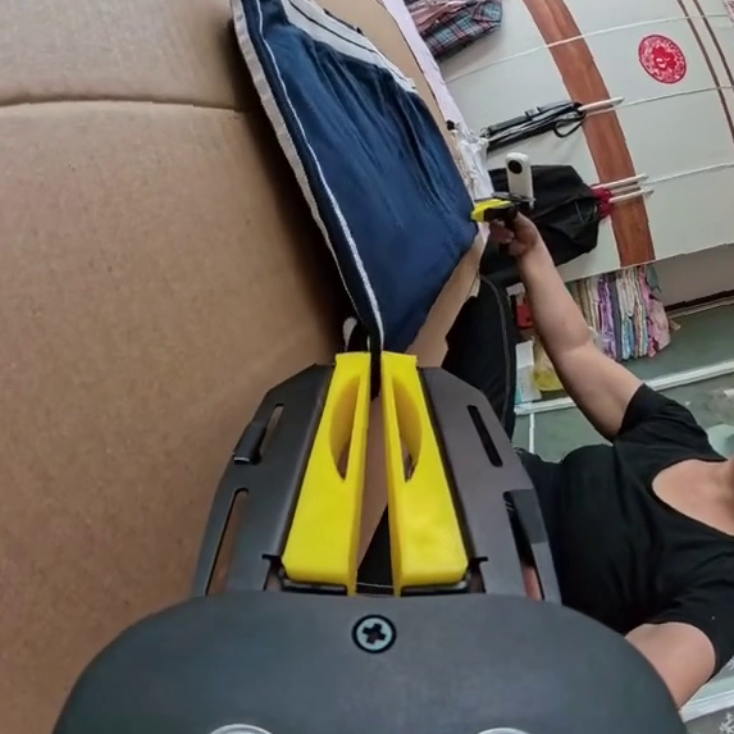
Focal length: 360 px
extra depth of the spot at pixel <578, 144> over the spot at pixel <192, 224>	1622 mm.
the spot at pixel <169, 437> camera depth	120 mm.
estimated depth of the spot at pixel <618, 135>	1635 mm.
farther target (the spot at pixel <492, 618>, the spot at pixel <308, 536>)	The spot at pixel <308, 536>.
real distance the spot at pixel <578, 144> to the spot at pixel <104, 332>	2578 mm.
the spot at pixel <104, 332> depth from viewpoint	104 mm.
